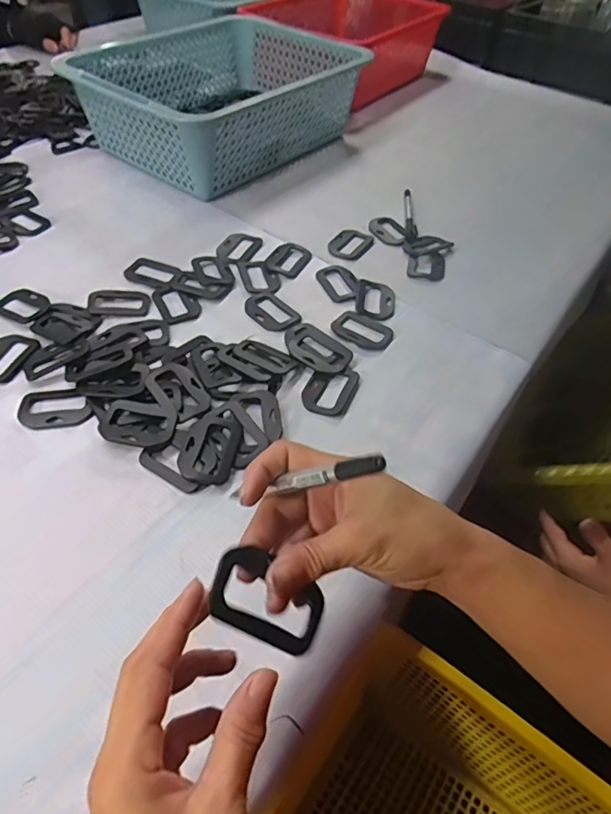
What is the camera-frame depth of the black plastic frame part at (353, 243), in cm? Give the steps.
Edge pixels: (327, 245), (373, 245)
Real size across the view: about 5.8 cm
Size in the image = 373 - 327 = 46 px
Focal length: about 520 px
Distance = focal length * real size / size in the image = 520 * 5.8 / 46 = 65.6 cm
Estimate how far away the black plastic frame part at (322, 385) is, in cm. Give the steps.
Edge pixels: (301, 392), (357, 392)
Real size across the view: about 5.1 cm
Size in the image = 357 - 301 = 56 px
Distance = focal length * real size / size in the image = 520 * 5.1 / 56 = 47.4 cm
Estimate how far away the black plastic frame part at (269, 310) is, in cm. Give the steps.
Edge pixels: (249, 297), (290, 328)
Real size across the view: about 5.5 cm
Size in the image = sqrt((290 - 249)^2 + (328 - 297)^2) = 51 px
Distance = focal length * real size / size in the image = 520 * 5.5 / 51 = 56.1 cm
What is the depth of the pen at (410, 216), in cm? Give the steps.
Edge pixels: (406, 188), (412, 243)
Real size across the view: about 7.3 cm
Size in the image = sqrt((412 - 406)^2 + (243 - 188)^2) = 55 px
Distance = focal length * real size / size in the image = 520 * 7.3 / 55 = 69.0 cm
